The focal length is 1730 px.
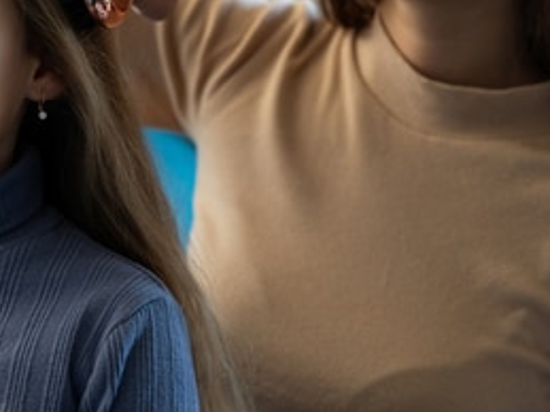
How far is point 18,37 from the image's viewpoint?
1149mm

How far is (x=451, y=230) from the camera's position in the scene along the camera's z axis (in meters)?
1.43

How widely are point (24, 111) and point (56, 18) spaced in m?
0.08

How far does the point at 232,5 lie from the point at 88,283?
552 millimetres

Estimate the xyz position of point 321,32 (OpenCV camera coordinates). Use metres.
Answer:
(0.04, -0.16, 1.60)

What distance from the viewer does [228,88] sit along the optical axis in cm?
156

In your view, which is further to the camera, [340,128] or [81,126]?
[340,128]

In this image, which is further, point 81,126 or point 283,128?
point 283,128

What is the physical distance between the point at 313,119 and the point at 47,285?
1.49 ft

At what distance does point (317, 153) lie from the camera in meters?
1.49

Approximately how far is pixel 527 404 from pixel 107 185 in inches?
16.1

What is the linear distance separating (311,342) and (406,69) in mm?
249

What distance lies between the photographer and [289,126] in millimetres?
1520

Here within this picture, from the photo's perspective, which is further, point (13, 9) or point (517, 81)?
point (517, 81)

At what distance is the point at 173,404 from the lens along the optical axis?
1.09 meters

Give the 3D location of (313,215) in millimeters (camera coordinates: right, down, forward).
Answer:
(32, 8, 1463)

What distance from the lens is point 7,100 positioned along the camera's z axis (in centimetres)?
114

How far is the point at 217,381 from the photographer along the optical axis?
4.05 ft

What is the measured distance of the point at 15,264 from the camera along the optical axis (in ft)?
3.71

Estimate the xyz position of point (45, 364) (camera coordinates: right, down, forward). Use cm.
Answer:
(-14, 10, 108)

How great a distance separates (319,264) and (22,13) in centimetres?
40
